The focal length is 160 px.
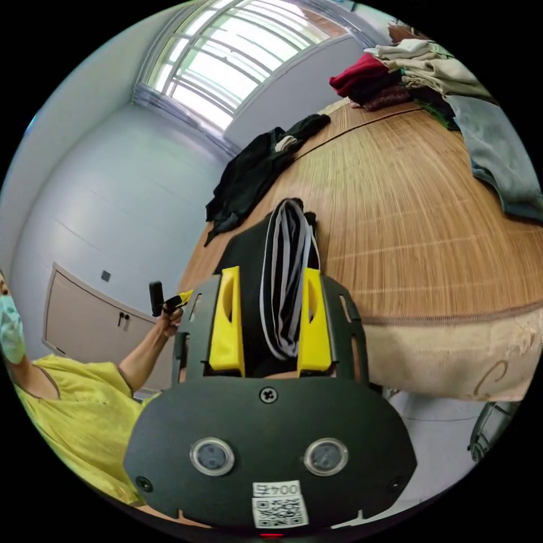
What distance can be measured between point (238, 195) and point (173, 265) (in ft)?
4.425

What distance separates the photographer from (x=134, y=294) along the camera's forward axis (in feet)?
4.433

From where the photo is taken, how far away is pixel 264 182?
2.263ft

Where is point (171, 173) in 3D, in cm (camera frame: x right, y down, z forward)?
(-137.7, -138.8, 159.8)

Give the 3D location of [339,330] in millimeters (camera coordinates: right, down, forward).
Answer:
(34, 27, 73)

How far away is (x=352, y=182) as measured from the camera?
30.8cm

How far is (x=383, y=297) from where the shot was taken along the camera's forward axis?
0.177 metres

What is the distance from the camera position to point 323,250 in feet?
0.960

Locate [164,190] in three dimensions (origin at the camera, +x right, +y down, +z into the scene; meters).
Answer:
(-1.387, -1.093, 1.567)

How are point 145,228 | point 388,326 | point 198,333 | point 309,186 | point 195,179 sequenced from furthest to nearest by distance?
point 195,179 > point 145,228 > point 309,186 > point 388,326 > point 198,333

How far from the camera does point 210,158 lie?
1.947m

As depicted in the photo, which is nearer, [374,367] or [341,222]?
[374,367]

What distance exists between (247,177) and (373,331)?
2.898ft

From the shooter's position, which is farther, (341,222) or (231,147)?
(231,147)

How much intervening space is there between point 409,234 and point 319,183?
31.9cm

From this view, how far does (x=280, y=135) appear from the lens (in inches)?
26.08

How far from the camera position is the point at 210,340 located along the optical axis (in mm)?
67

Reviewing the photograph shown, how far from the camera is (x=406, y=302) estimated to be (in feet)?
0.494

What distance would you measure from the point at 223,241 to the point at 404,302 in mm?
852

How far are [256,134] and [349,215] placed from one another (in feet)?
7.444

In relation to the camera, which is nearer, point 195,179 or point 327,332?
point 327,332

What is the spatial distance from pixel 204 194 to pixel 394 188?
229.2 cm

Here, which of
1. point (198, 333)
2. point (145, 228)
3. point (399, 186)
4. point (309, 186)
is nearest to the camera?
point (198, 333)
